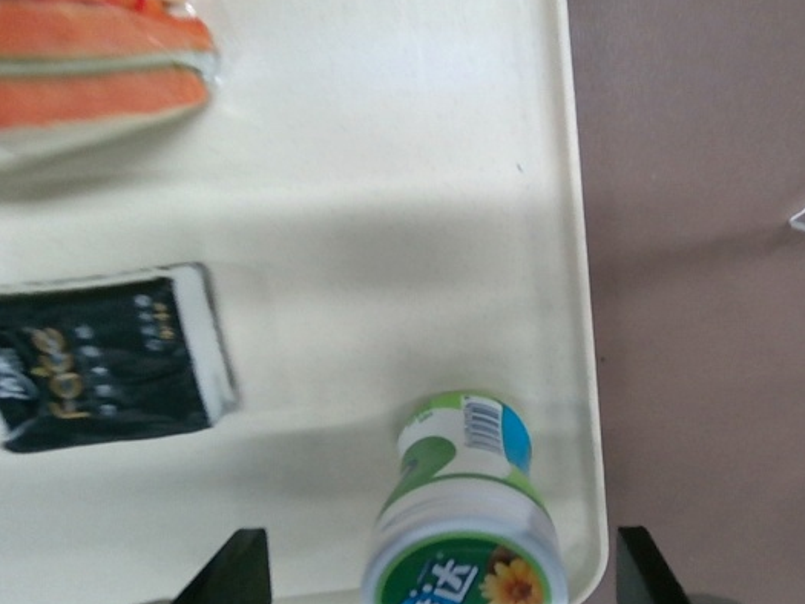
<question>Is the tray at (373, 192) left or right of the robot hand?</question>
<answer>left</answer>
<question>How far ahead along the tool axis is the tray at (373, 192) from the TCP?</question>
<answer>roughly 0.059 m</answer>
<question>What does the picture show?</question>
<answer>A robot gripper's view of a white tray holding a green and white bottle, a black packet and a partly visible orange and white item in clear wrap.</answer>
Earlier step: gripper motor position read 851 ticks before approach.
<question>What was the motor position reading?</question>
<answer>851 ticks</answer>
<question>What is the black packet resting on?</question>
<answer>The black packet is on the white tray.</answer>
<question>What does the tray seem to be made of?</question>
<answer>Smooth plastic</answer>
